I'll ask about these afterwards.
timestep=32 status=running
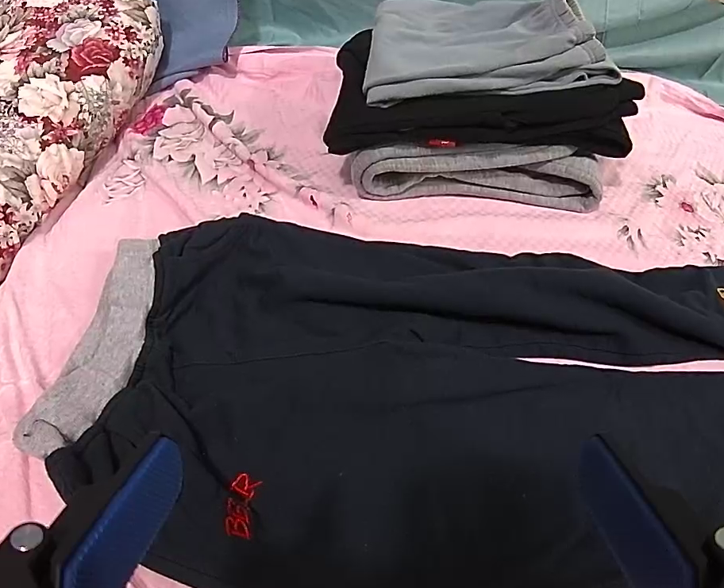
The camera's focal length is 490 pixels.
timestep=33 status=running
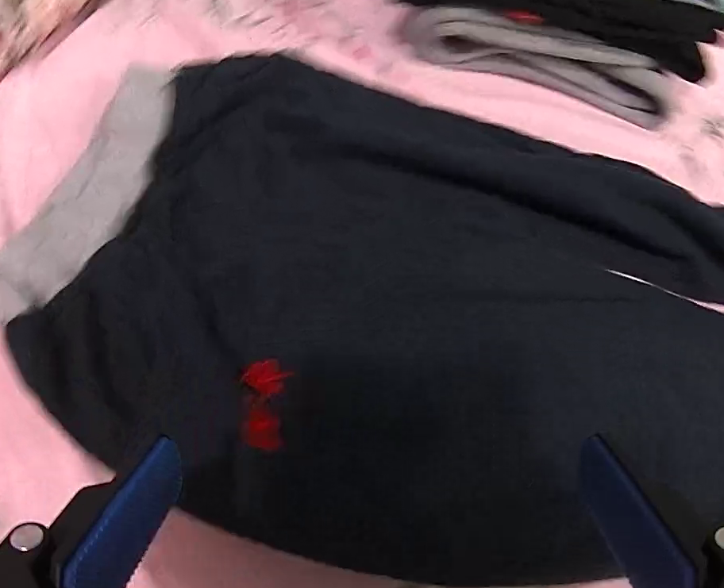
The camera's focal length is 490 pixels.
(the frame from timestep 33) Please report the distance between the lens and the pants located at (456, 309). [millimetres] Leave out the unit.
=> 229
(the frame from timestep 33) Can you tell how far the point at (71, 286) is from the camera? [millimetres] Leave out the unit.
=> 182
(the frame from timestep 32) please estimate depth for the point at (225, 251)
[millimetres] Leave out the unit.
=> 372
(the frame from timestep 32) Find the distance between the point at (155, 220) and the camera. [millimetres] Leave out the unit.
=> 437
